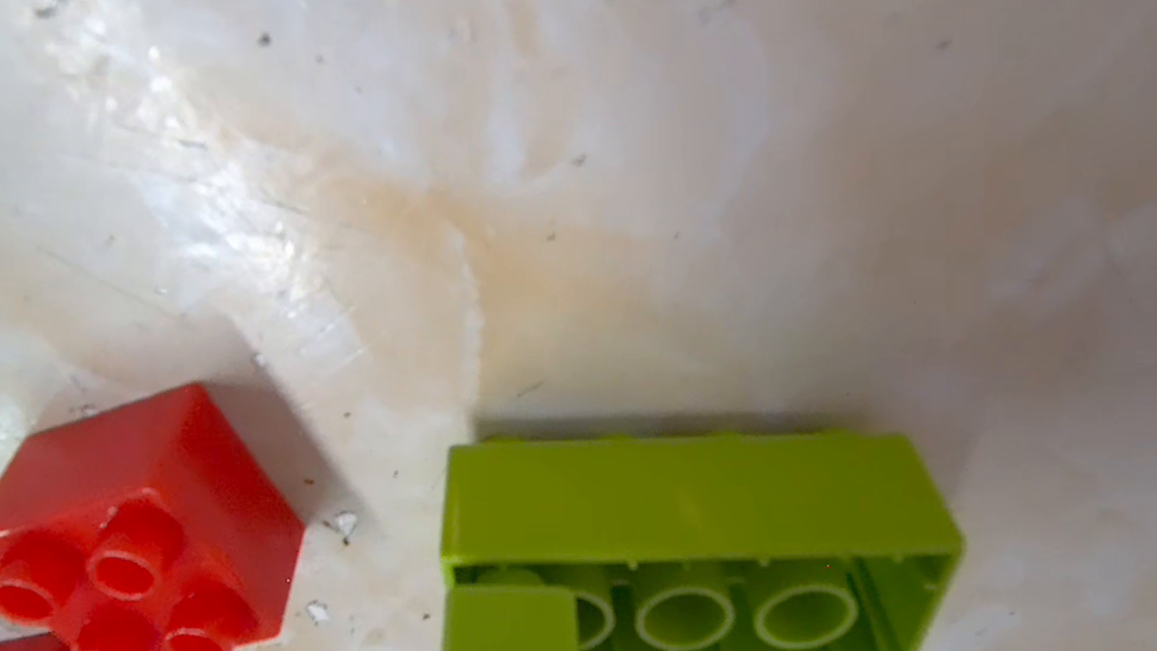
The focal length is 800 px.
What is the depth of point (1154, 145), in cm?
9.0
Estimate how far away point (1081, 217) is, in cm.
9.6
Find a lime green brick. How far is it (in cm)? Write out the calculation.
Location: (752, 564)
Edges: (447, 571), (957, 561)
Size in pixels = √((957 − 447)² + (571 − 561)²) = 510 px
True size ≈ 6.5 cm
Distance = focal length × true size / size in pixels = 800 × 6.5 / 510 = 10.2 cm
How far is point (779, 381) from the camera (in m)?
0.111
